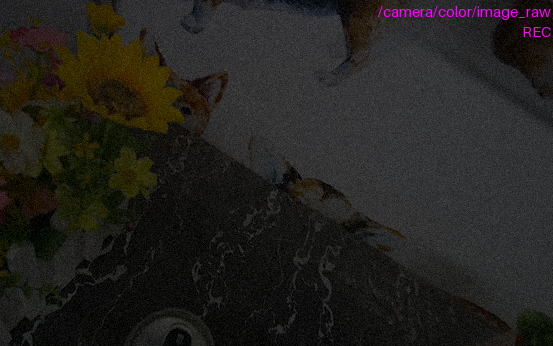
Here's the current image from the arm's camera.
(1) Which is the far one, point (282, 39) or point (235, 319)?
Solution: point (282, 39)
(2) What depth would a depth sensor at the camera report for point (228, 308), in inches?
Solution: 13.9
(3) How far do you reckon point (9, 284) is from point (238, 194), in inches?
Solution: 12.2
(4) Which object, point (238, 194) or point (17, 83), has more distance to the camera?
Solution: point (238, 194)
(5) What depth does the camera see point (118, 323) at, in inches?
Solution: 11.3
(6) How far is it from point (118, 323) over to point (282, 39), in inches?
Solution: 14.3
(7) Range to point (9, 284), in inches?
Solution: 7.3
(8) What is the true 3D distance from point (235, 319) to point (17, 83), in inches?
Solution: 11.5
